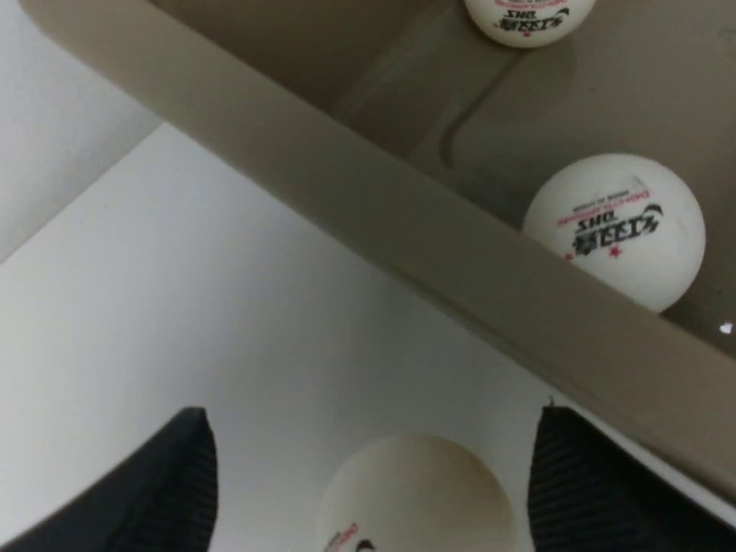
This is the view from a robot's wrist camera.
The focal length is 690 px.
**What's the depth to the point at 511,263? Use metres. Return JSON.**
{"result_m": 0.088}

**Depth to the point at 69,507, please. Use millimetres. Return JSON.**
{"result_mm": 84}

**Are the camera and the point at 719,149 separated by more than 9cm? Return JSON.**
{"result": true}

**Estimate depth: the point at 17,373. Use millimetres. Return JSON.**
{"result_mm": 186}

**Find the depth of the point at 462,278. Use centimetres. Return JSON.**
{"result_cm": 8.7}

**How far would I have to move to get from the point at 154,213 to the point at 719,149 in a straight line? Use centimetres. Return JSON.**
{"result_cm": 16.3}

